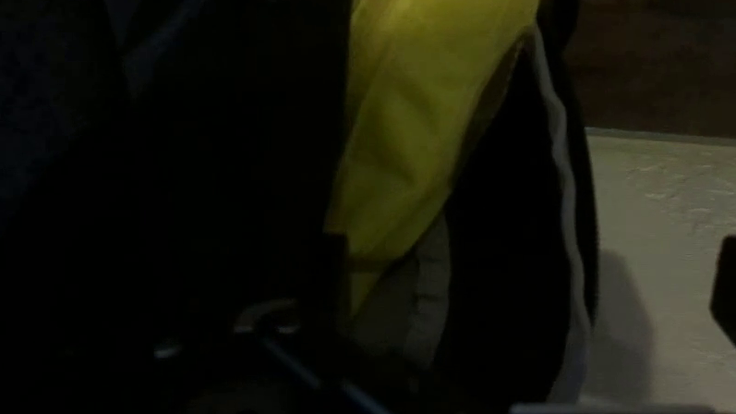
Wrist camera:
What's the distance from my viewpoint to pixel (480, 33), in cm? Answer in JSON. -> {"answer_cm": 15.9}
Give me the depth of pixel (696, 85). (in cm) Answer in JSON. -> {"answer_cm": 26.8}
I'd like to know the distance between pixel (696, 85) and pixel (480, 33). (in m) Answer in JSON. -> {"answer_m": 0.152}
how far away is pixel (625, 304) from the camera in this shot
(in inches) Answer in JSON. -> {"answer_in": 10.6}
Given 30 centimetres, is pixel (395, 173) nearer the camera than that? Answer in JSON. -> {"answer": true}
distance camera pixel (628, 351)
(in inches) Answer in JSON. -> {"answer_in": 10.1}
